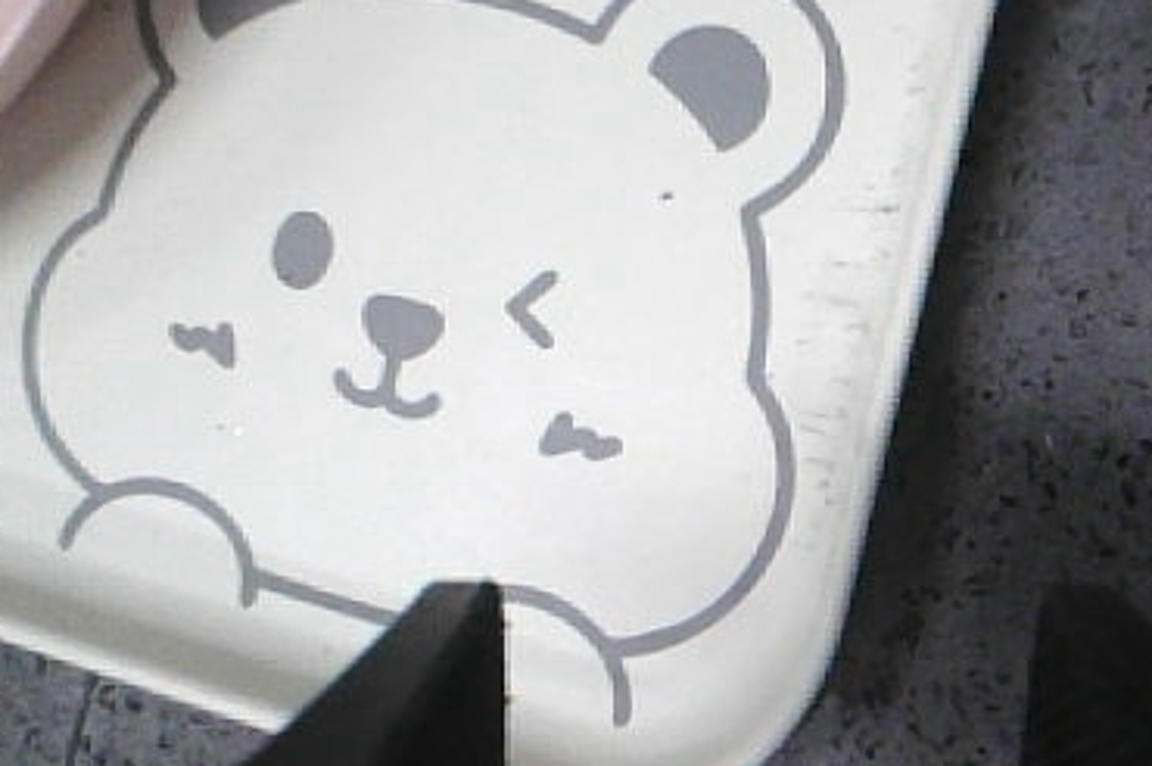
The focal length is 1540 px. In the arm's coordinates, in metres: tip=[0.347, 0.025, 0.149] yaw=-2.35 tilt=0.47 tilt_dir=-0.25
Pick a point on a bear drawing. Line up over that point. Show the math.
Bear drawing: pixel (437, 331)
Spot straight below the gripper: (907, 578)
Gap right in the picture ≈ -0.062 m
Gap up in the picture ≈ 0.029 m
Picture right, in the arm's axes = (cos(yaw), sin(yaw)) = (cos(-2.35), sin(-2.35)) = (-0.703, -0.711)
Picture up, in the arm's axes = (-sin(yaw), cos(yaw)) = (0.711, -0.703)
Move = gap right * picture right + gap up * picture up = -0.062 * (-0.703, -0.711) + 0.029 * (0.711, -0.703) = (0.064, 0.024) m
New position = tip + move = (0.347, 0.025) + (0.064, 0.024) = (0.411, 0.049) m
Length of the move = sqrt(0.064^2 + 0.024^2) = 0.068 m
Lined up before the move (within 0.02 m)? 0.068 >= 0.02, so no
